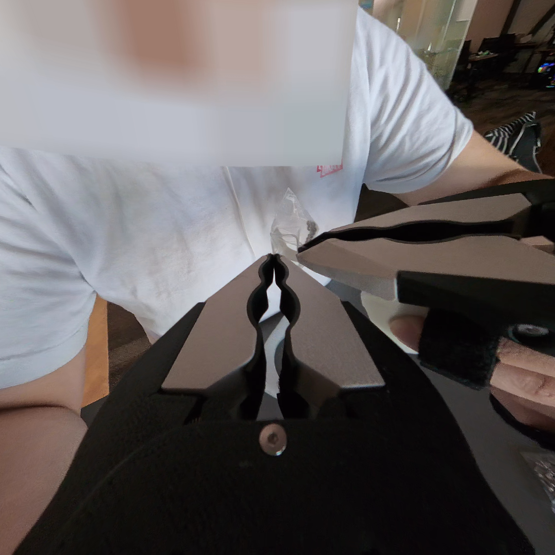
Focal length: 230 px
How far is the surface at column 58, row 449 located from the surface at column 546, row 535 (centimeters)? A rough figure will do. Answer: 37 centimeters.
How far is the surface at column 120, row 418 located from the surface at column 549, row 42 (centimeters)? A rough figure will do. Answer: 812 centimeters.
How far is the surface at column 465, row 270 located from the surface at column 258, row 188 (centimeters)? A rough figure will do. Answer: 20 centimeters.
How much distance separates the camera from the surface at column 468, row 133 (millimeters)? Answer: 251 millimeters.
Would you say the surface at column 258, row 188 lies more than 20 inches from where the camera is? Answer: No.
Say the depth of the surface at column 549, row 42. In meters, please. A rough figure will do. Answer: 4.41 meters.
